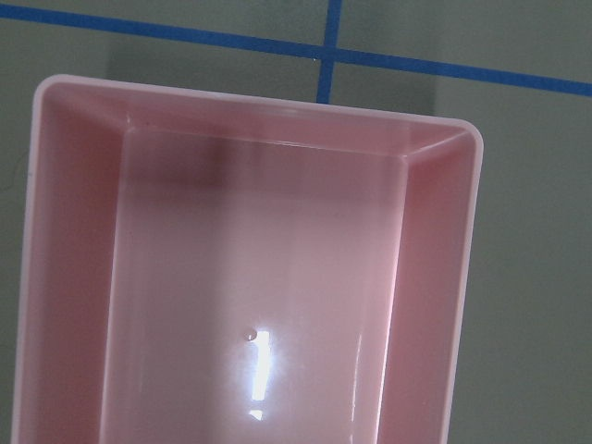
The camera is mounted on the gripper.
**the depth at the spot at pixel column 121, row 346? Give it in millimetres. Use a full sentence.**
The range from the camera to the spot at pixel column 121, row 346 is 337 mm.

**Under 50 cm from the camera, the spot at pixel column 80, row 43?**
Yes.

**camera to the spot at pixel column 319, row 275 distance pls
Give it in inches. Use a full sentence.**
The camera sees the spot at pixel column 319, row 275 at a depth of 13.3 in.

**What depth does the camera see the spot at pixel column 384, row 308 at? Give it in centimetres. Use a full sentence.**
The spot at pixel column 384, row 308 lies at roughly 34.2 cm from the camera.

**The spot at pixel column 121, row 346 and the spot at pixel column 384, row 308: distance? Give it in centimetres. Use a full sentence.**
From the spot at pixel column 121, row 346 to the spot at pixel column 384, row 308 it is 21.0 cm.

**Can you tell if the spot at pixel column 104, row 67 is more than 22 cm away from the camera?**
Yes.

